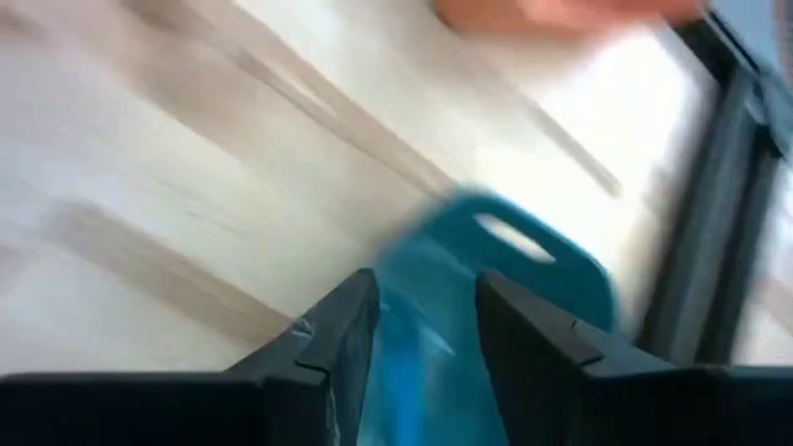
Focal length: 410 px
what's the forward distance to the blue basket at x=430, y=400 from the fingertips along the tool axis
4.9 centimetres
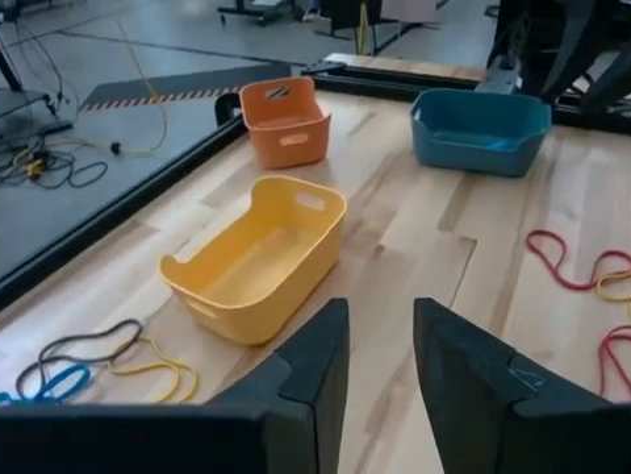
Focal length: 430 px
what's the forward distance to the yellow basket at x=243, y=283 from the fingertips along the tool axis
25.0 centimetres
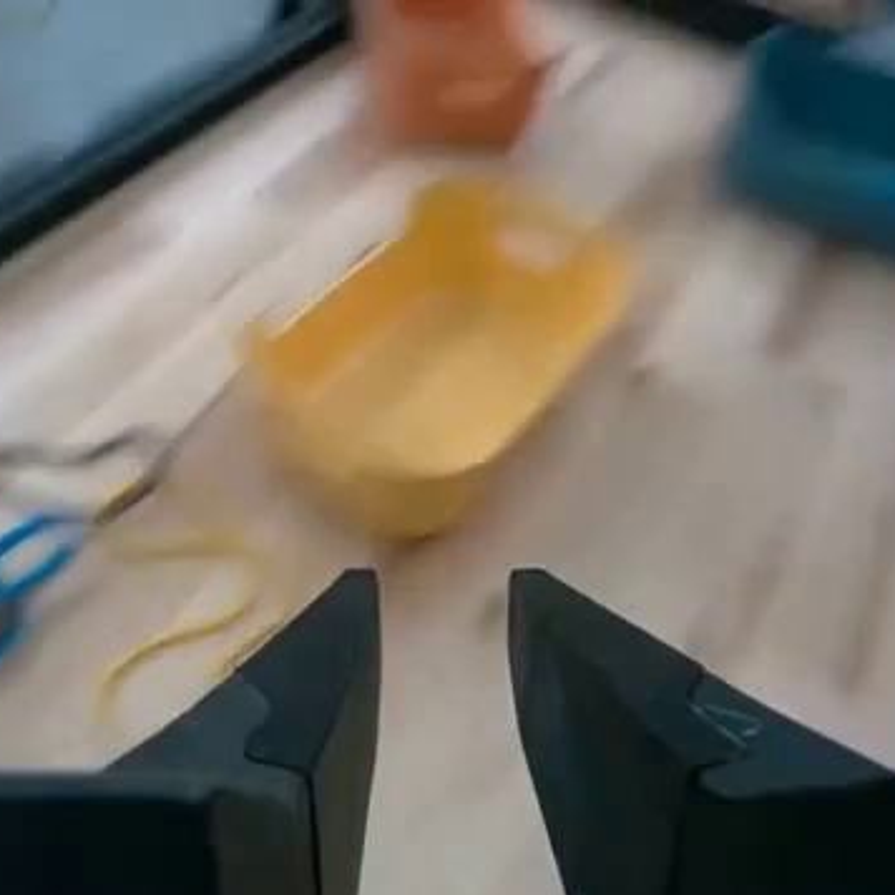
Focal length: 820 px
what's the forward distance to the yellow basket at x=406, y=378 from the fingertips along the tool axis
25.3 centimetres
